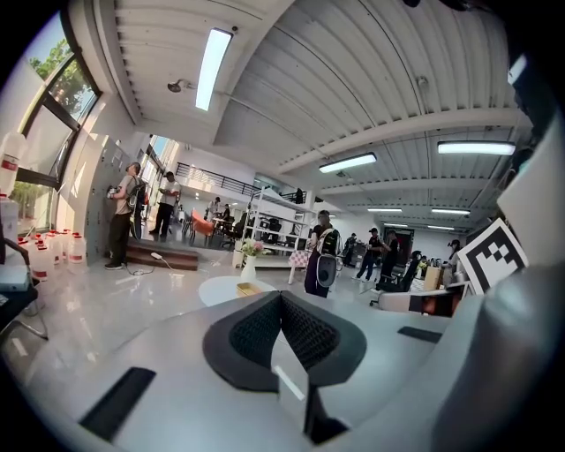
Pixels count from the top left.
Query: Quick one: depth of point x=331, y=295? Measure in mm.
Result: 2345 millimetres
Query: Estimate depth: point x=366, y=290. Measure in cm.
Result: 272.6 centimetres
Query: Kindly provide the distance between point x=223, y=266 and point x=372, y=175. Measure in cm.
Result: 413.4 centimetres
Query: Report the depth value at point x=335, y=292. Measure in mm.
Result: 2491 millimetres
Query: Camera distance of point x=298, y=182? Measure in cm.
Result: 397.9 centimetres
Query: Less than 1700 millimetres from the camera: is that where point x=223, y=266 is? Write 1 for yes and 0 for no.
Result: 0
